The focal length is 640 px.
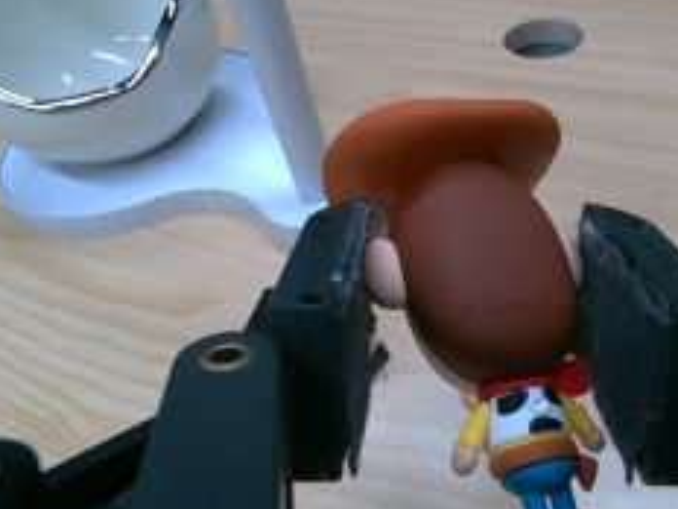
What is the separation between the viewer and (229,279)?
300 millimetres

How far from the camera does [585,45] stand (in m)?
0.368

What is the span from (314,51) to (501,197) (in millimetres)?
357

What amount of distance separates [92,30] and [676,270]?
385 mm

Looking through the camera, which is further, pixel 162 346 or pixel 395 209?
pixel 162 346

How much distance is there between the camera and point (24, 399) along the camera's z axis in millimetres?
280

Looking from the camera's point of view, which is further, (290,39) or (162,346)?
(162,346)

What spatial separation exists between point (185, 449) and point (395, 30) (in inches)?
16.28

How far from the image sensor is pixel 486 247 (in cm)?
9.5

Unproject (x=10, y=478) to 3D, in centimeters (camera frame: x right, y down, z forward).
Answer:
(-2.8, 2.0, 6.0)

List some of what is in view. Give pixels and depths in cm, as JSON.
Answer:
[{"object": "bowl", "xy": [68, 27], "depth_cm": 38.1}]

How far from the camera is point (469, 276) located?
93 millimetres

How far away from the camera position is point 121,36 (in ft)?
1.278

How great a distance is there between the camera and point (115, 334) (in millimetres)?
293

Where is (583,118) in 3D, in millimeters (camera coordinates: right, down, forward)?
(129, -72, 321)

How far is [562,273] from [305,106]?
0.630 ft

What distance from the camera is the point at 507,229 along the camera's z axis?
97 millimetres

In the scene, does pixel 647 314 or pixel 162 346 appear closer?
pixel 647 314
